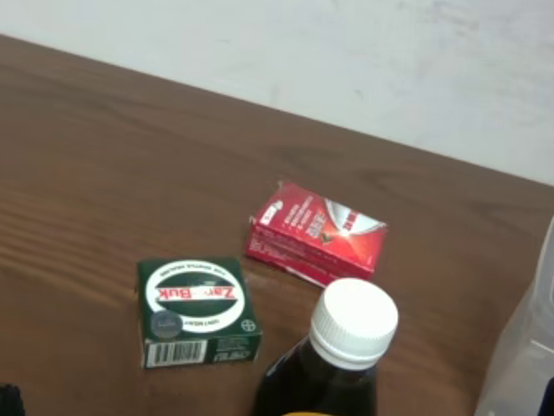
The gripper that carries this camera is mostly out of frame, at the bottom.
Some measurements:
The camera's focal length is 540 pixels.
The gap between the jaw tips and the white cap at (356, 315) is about 10.5 cm.
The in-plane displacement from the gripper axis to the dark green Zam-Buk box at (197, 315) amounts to 3.9 cm to the left and 10.4 cm down.
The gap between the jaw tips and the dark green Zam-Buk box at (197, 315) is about 20.3 cm.
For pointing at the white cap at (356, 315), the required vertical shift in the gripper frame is down.
